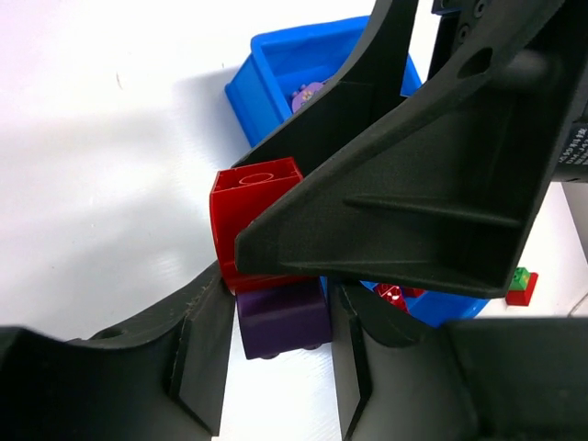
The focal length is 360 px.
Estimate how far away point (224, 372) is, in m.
0.11
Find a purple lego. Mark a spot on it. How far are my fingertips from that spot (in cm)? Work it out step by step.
Where the fingertips would meet: at (281, 265), depth ≈ 14.9 cm
Purple lego: at (280, 322), depth ≈ 11.7 cm
Ahead = object depth - fingertip depth = 11.7 - 14.9 = -3.2 cm
Right of the fingertips ≈ 0.1 cm
Down from the fingertips ≈ 1.4 cm
Distance = √(ahead² + right² + down²) = √((-3.2)² + 0.1² + 1.4²) = 3.5 cm
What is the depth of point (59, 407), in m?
0.04
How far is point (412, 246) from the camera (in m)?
0.11
